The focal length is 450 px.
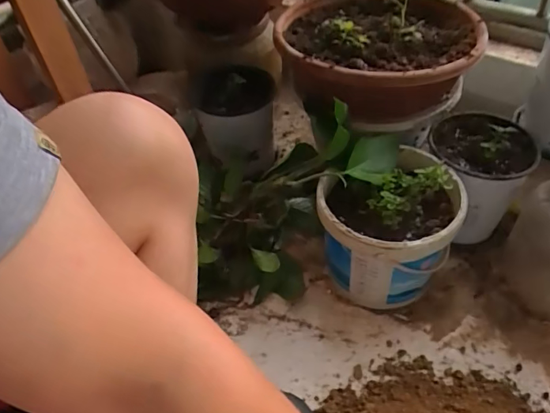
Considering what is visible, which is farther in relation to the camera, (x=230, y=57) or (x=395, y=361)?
(x=230, y=57)

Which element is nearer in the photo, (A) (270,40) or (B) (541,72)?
(B) (541,72)

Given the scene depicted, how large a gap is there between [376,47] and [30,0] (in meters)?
0.507

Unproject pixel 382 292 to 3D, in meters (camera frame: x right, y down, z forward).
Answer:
(0.159, 0.127, 0.661)

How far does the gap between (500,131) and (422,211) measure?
0.581 feet

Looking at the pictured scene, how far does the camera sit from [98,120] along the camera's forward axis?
1.209 ft

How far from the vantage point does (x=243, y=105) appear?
0.817m

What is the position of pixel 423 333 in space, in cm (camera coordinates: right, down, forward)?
(22.5, 19.3, 67.5)

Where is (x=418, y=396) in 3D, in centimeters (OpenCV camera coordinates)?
(19.4, 25.7, 60.0)

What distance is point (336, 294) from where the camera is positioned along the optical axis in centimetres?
73.2

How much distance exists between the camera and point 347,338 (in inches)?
26.81

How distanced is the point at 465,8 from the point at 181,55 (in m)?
0.544

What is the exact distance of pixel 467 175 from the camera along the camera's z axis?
0.647 metres

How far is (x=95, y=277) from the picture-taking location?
0.727ft

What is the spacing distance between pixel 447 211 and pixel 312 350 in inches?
11.35

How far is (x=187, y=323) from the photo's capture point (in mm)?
246

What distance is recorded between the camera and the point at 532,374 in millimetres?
618

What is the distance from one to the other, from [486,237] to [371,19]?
0.446 m

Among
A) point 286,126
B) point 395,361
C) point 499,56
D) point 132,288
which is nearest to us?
point 132,288

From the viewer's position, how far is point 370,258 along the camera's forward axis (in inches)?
23.48

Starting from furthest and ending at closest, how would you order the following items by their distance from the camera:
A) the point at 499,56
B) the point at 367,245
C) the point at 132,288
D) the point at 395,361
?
the point at 499,56
the point at 395,361
the point at 367,245
the point at 132,288

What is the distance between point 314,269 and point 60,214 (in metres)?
0.585
